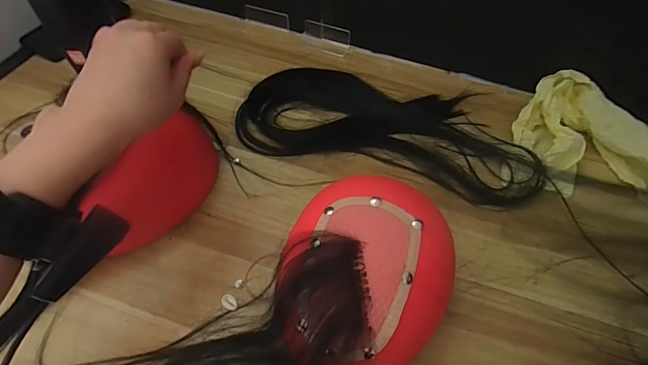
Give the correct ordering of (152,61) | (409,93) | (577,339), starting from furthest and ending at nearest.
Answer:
(409,93)
(577,339)
(152,61)

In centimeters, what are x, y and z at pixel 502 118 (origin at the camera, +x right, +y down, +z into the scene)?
(26.3, -9.4, 53.8)

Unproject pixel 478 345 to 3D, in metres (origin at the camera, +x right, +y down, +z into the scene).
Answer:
(0.153, 0.161, 0.367)

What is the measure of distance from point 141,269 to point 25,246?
0.532ft

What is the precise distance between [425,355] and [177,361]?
234 mm

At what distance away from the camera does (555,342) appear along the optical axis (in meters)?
0.367

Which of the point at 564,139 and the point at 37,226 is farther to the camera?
the point at 564,139

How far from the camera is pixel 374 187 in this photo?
1.203 feet

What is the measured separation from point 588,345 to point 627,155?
26.1 cm

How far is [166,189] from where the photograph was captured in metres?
0.422

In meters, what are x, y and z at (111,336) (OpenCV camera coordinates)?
(-0.202, 0.147, 0.373)

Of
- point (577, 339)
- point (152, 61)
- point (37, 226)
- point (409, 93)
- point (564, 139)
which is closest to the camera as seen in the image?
point (37, 226)

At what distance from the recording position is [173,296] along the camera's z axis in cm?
39.5

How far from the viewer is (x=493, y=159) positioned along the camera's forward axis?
1.638ft

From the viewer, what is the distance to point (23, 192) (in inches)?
9.54

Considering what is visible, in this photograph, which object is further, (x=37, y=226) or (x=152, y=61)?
(x=152, y=61)

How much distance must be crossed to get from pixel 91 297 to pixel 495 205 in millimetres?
462

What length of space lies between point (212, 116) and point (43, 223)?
28.8cm

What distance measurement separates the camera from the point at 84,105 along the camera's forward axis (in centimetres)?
27.0

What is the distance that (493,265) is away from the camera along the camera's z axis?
0.420m

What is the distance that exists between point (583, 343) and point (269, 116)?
457 millimetres

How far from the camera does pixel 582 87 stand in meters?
0.529

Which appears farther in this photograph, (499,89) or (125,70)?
(499,89)
